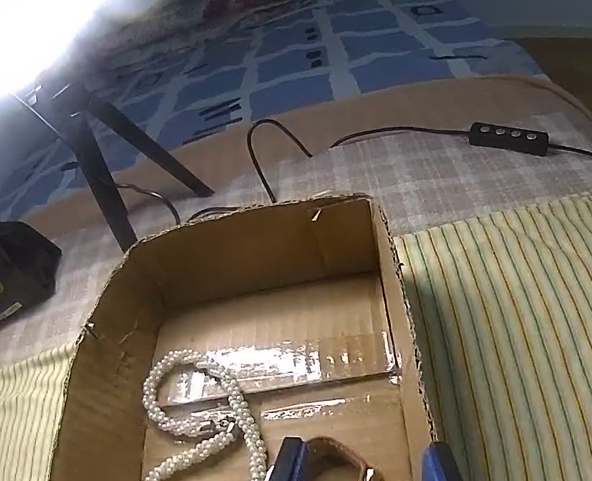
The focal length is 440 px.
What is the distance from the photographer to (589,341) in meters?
0.198

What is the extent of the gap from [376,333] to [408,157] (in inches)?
7.39

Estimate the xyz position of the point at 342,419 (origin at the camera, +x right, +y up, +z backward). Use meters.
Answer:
(0.023, -0.091, -0.212)

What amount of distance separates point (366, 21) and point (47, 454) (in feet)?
2.807

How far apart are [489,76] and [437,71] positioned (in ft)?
0.257

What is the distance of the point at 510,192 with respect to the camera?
307mm

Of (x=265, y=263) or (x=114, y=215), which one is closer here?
(x=265, y=263)

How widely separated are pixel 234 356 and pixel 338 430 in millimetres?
83

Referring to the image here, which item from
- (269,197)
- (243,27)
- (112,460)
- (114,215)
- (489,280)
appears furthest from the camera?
(243,27)

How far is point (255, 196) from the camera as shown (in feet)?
1.288

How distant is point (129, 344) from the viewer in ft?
0.863

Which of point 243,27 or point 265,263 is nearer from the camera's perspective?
point 265,263

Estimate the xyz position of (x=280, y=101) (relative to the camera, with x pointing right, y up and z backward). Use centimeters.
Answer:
(-2.5, 18.7, -57.3)

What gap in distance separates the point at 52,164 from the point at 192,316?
0.629 meters

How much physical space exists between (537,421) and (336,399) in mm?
106

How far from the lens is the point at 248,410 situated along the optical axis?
22.5cm

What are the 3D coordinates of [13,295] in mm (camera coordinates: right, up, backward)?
(-288, -37, -379)

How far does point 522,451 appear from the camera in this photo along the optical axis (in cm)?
17.2

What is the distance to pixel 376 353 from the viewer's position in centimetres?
23.3

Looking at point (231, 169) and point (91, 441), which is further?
point (231, 169)

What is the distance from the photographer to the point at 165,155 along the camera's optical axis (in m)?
0.394

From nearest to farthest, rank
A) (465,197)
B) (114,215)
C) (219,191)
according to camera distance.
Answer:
(465,197)
(114,215)
(219,191)

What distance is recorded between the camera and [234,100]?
0.632 metres
